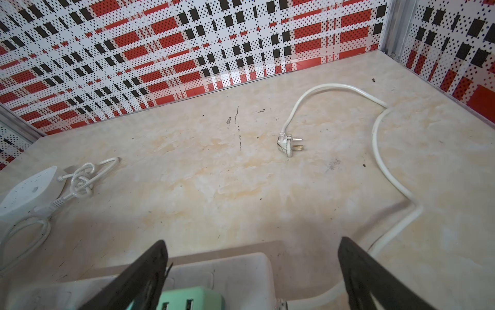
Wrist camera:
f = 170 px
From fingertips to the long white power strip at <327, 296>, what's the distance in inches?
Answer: 4.9 inches
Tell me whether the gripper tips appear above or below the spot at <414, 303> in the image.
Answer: above
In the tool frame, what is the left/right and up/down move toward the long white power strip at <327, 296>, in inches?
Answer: 2.8 inches right, 3.8 inches down
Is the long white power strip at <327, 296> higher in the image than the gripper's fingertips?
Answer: no
